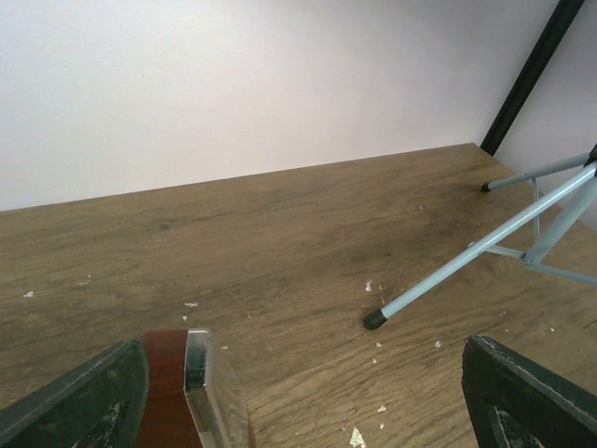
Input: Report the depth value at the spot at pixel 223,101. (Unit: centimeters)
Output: 54.3 centimeters.
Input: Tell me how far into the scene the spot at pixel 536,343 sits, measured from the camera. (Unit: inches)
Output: 18.6 inches.
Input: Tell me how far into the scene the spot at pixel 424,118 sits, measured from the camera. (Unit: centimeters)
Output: 74.7 centimeters.
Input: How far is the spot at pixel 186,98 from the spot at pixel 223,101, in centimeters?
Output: 5.4 centimeters.
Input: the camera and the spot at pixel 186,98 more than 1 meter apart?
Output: No.
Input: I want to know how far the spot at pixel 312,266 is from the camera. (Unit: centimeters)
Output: 51.7 centimeters.
